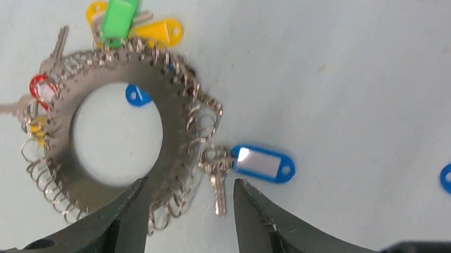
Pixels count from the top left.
Query: Estimate the blue tag near <258, 163>'s real width, not how big it looks in the image.
Result: 2.3 cm.
Query: Quick question, how long is the blue tag near <258, 163>?
Result: 4.7 cm.
Query: Could you work out the distance between the blue tag near <258, 163> and the key near <48, 65>?
Result: 21.0 cm.
